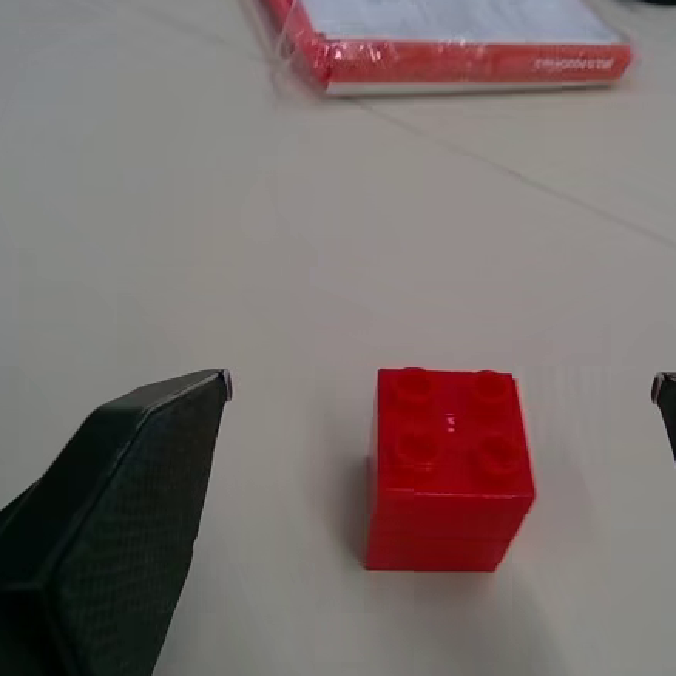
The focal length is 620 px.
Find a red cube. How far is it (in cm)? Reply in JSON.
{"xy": [448, 465], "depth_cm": 12.5}
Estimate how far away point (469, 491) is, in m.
0.121
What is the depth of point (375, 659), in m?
0.131
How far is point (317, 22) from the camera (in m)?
0.280
